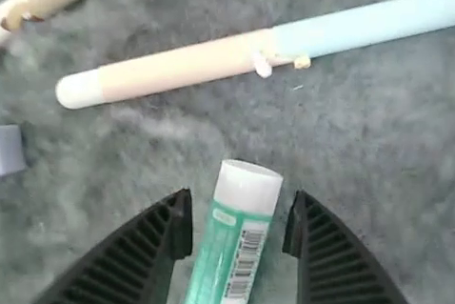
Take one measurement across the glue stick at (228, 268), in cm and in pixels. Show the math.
Physical span ≈ 1.9 cm
Opposite edges: (196, 260), (255, 276)
Span in the image = sqrt((255 - 196)^2 + (276 - 260)^2) = 61 px
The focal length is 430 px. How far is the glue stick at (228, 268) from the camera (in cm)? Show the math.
Distance from the camera = focal length * physical span / span in the image = 430 * 1.9 / 61 = 13.4 cm
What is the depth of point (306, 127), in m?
0.14
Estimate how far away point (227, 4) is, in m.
0.14
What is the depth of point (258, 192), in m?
0.13
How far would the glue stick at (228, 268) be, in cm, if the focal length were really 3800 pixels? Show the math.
Distance from the camera = focal length * physical span / span in the image = 3800 * 1.9 / 61 = 118.4 cm
